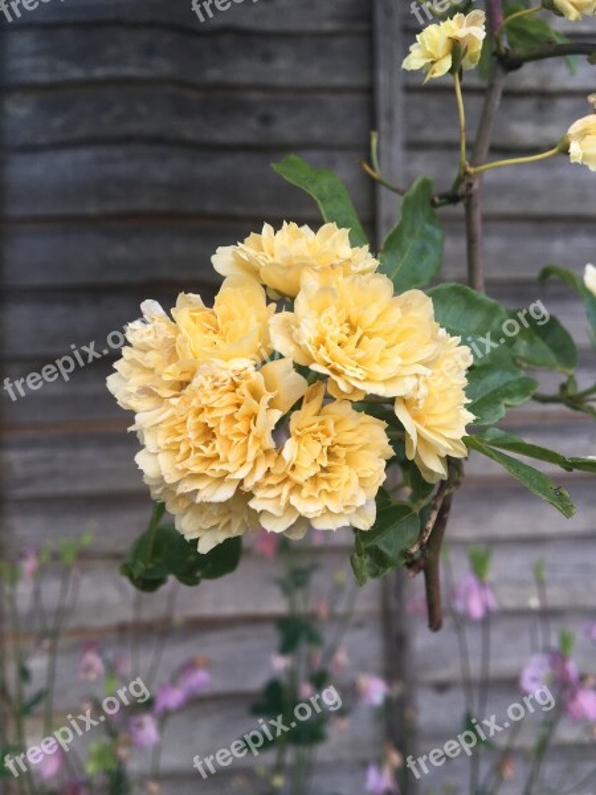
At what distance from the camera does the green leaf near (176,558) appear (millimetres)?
around 261 millimetres

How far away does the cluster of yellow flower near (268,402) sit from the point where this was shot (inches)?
around 8.1 inches

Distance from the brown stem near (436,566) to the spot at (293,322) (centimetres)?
around 7.0 centimetres

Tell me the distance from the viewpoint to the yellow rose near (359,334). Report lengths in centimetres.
around 20.6 centimetres

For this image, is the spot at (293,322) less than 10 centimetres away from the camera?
no

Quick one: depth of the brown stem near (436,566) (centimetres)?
around 24.2 centimetres

